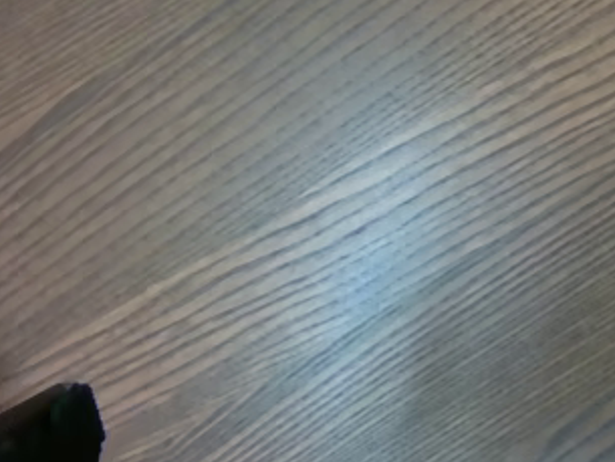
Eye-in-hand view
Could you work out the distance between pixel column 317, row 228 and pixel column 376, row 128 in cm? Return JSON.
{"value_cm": 6.1}
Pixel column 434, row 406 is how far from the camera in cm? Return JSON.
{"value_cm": 32.7}
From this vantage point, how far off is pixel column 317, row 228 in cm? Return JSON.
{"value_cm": 34.6}
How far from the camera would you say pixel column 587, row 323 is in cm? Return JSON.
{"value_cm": 31.3}
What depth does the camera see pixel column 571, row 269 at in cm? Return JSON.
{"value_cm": 31.6}
